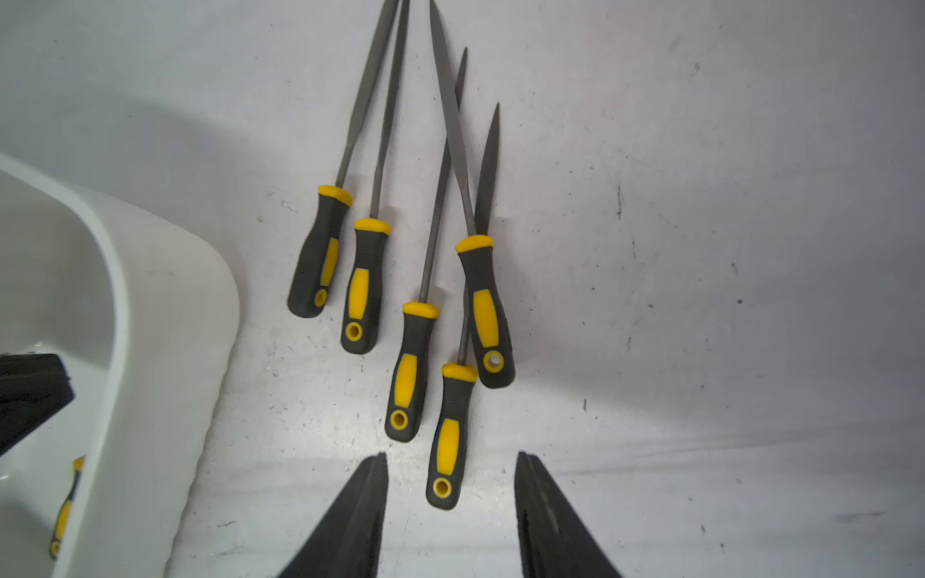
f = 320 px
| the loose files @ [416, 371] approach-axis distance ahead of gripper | 57 mm |
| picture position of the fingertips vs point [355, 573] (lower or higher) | higher |
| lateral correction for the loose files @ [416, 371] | left |
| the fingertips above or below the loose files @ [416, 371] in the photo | below |
